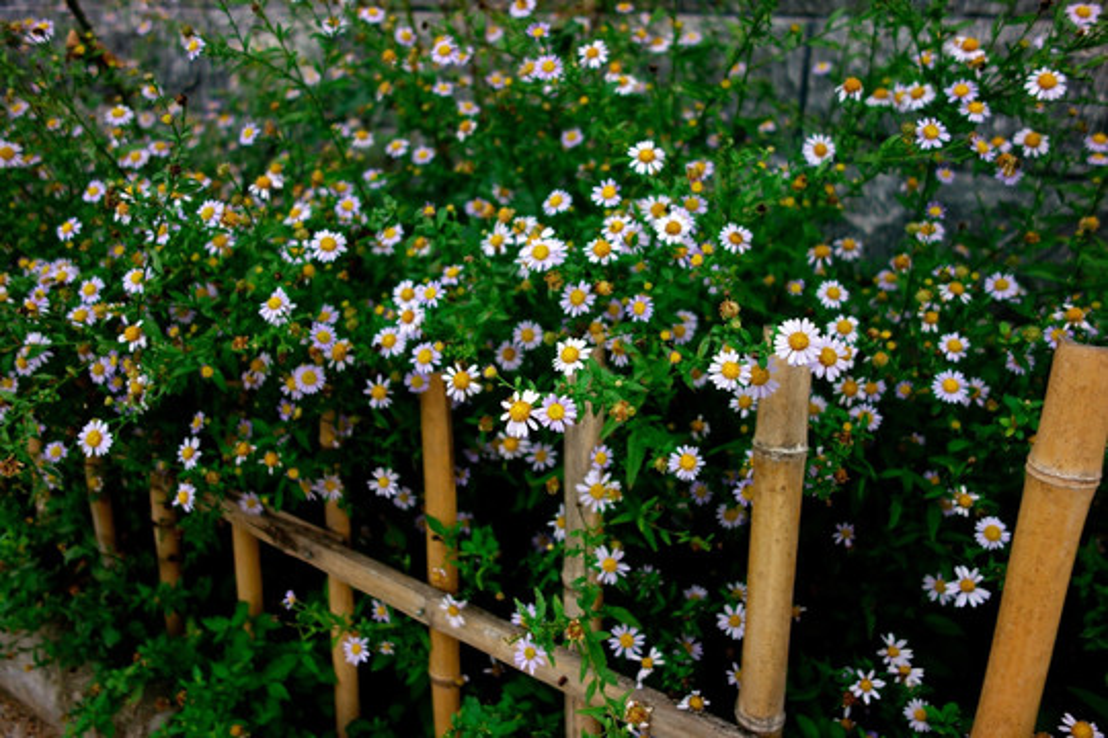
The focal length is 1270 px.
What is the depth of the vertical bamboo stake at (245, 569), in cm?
98.3
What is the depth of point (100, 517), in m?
1.058
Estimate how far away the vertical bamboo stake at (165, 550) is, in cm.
102.2
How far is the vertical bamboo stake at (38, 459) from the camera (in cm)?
101.7
